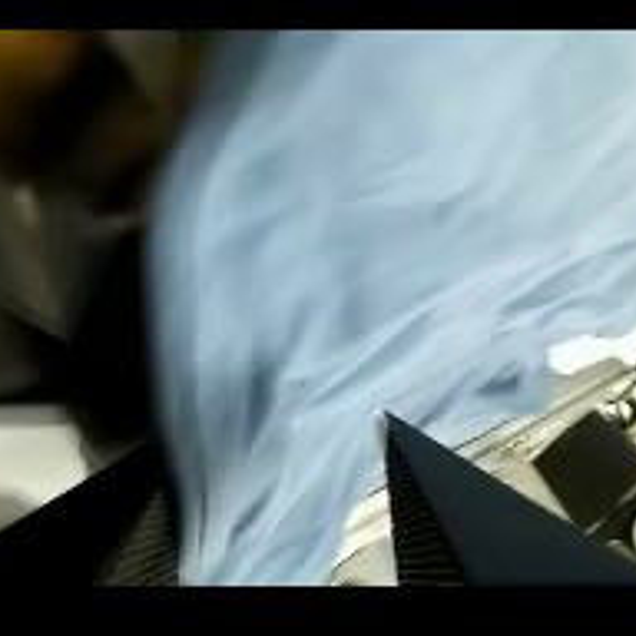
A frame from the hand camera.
Q: Is the point at (561, 455) less than 500 millimetres from the camera?
a) No b) Yes
A: a)
Q: Is the point at (571, 432) less than 300 millimetres from the camera?
a) Yes b) No
A: b)
Q: Is the point at (568, 405) less than 200 millimetres from the camera?
a) Yes b) No
A: b)
Q: Is the point at (597, 399) less than 300 millimetres from the camera?
a) No b) Yes
A: a)
Q: Is the point at (611, 498) less than 1000 millimetres from the camera?
a) Yes b) No
A: a)
Q: Is the point at (624, 438) less than 400 millimetres from the camera?
a) No b) Yes
A: a)
Q: camera to the point at (594, 465) distance pls
a) 320 millimetres b) 674 millimetres
A: b)
